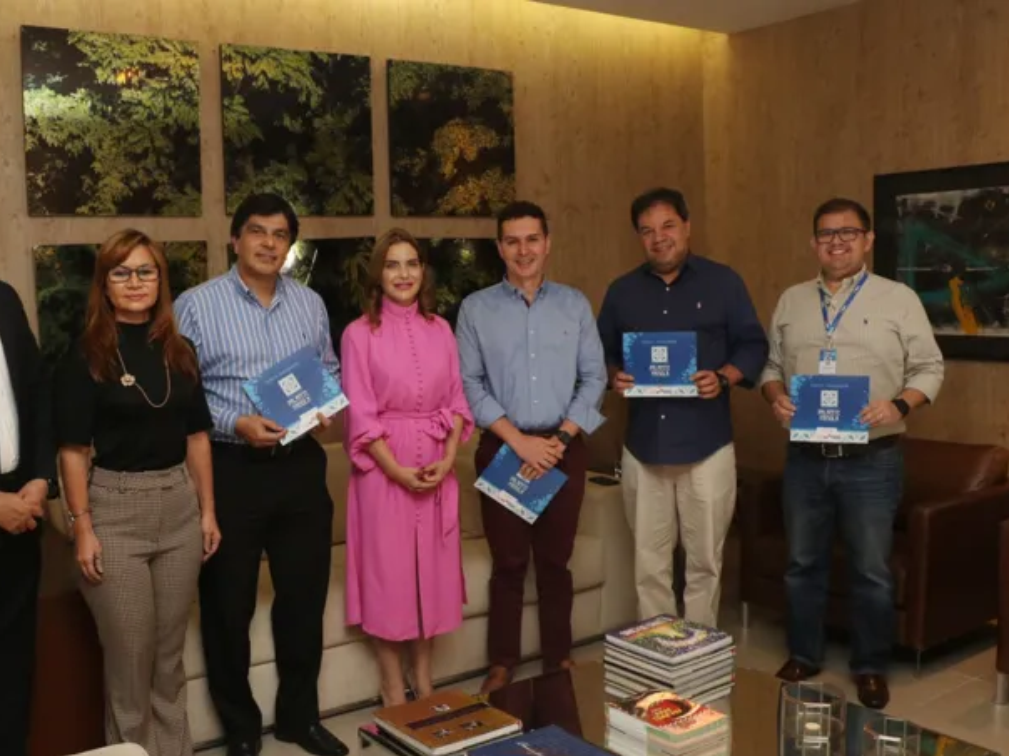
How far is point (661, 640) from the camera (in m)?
3.07
